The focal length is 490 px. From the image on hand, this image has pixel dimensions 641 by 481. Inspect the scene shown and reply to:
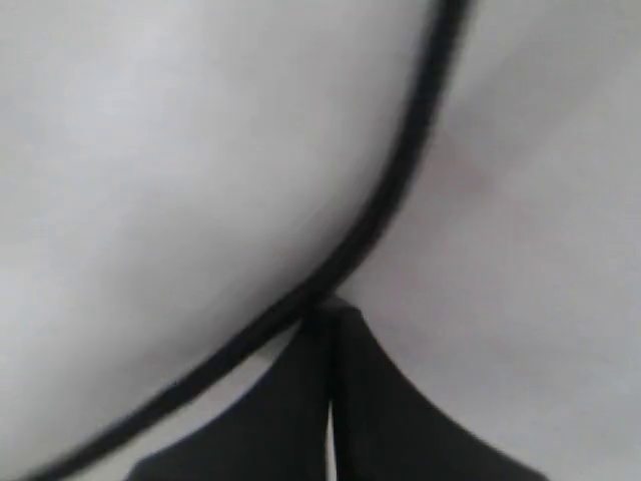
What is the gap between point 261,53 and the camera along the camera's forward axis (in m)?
0.095

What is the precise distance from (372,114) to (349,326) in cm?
4.5

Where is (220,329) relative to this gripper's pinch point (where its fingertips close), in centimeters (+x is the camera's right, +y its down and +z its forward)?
(-2.6, -0.7, 0.1)

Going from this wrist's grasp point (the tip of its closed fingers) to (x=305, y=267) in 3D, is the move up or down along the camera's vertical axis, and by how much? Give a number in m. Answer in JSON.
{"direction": "up", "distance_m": 0.023}

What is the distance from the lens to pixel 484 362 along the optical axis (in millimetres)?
124

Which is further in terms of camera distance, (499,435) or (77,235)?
(499,435)

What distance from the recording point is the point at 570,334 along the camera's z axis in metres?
0.121

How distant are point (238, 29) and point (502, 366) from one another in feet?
0.327

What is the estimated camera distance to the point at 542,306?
118 mm

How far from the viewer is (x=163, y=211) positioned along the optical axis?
0.108 meters

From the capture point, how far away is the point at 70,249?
0.112m

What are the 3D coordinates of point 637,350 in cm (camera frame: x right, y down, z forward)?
(7.8, 3.2, 12.3)

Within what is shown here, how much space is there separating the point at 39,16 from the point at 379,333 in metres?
0.098

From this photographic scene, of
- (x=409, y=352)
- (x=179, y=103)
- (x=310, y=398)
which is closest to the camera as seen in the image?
(x=310, y=398)

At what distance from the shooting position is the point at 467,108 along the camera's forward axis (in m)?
0.099

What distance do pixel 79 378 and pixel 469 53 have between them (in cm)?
11.9

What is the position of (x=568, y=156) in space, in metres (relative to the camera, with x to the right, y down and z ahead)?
(0.051, -0.013, 0.103)

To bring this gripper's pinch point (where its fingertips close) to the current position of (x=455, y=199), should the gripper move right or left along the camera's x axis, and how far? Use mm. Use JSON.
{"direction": "right", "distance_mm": 28}

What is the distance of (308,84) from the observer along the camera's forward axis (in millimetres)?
97

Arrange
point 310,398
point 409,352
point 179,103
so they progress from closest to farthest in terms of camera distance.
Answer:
1. point 310,398
2. point 179,103
3. point 409,352

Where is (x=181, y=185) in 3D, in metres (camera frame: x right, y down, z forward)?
(-0.030, -0.008, 0.106)

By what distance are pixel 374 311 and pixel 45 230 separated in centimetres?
7.7

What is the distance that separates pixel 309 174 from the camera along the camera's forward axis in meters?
0.105

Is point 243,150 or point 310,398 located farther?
point 243,150

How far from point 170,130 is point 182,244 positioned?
26mm

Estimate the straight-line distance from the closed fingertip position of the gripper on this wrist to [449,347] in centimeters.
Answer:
3.1

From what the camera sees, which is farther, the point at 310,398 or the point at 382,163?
the point at 382,163
